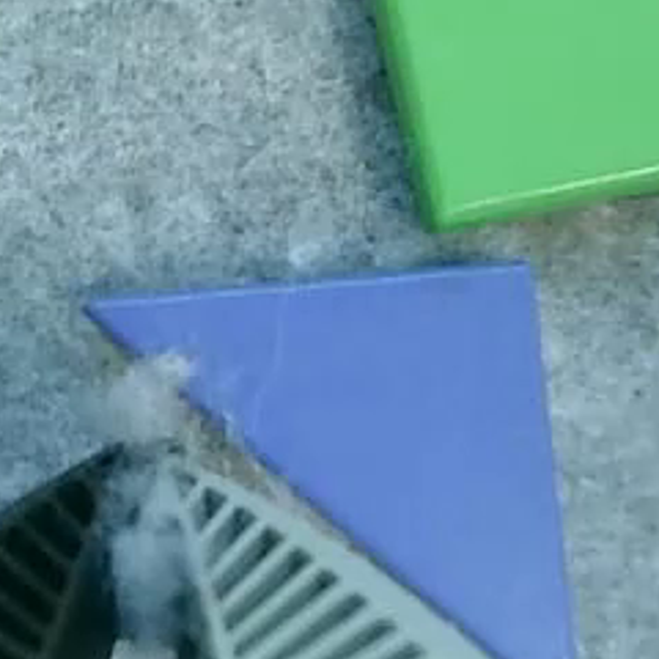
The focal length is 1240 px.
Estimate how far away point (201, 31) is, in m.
0.142
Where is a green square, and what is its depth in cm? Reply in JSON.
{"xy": [564, 59], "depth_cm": 12.9}
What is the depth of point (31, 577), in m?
0.105
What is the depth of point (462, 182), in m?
0.128
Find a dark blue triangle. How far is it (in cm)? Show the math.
Location: (394, 394)
Opposite edges: (326, 516), (529, 278)
Size in pixels = √((529 - 326)² + (516 - 278)²) = 313 px
True size ≈ 3.2 cm
Distance from the camera = focal length × true size / size in pixels = 1240 × 3.2 / 313 = 12.7 cm
